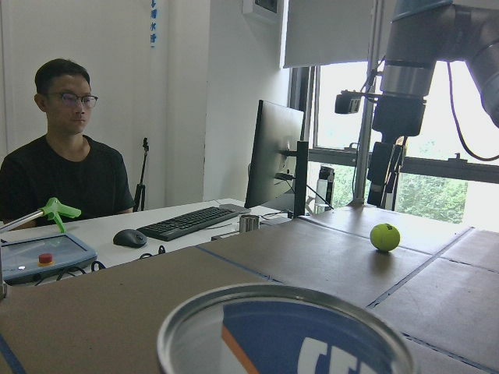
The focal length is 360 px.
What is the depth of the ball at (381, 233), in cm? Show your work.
Real span ≈ 6.5 cm
Edge pixels: (374, 226), (395, 247)
Apparent span = √((395 − 374)² + (247 − 226)²) = 30 px
Distance from the camera = focal length × real span ÷ apparent span = 360 × 6.5 ÷ 30 = 78.0 cm
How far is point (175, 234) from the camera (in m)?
1.186
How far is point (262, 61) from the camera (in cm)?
268.2
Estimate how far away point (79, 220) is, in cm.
132.2
